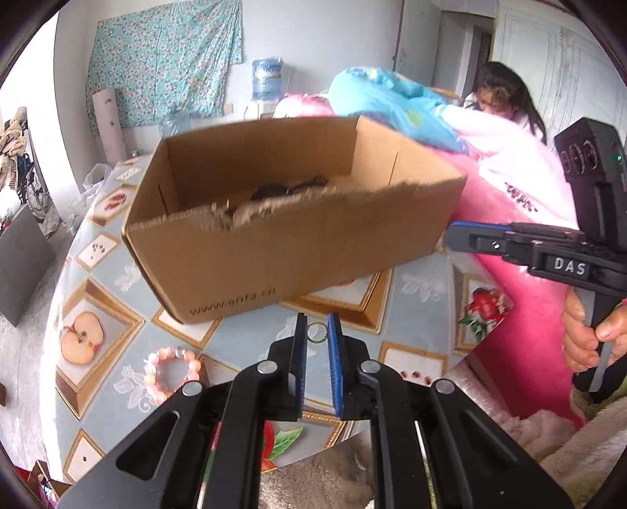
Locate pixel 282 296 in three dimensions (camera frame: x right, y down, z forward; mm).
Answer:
(-28, 29, 211)

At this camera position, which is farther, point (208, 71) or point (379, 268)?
point (208, 71)

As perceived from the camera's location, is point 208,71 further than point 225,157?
Yes

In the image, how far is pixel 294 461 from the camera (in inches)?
4.85

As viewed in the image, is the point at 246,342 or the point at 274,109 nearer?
the point at 246,342

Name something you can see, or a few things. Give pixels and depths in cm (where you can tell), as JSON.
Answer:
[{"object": "person", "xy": [497, 94]}, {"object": "pink bead bracelet", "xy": [172, 370]}, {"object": "small metal ring", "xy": [317, 333]}, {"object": "table", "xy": [97, 274]}, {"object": "open cardboard box", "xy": [281, 235], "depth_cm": 15.8}]

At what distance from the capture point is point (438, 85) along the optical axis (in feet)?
6.847

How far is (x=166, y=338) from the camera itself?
0.579ft

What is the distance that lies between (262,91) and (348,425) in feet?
6.951

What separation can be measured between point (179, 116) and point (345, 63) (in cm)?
155.7

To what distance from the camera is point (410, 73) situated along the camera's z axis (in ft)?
6.132

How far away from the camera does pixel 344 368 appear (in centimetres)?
7.8

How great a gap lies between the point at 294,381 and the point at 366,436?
0.381ft

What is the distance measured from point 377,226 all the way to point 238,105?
2174 mm

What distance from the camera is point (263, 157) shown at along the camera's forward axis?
0.323m

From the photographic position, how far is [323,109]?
2.144ft

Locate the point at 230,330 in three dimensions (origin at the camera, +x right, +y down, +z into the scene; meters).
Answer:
(-0.071, 0.057, 0.191)

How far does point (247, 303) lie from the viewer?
19.7 centimetres
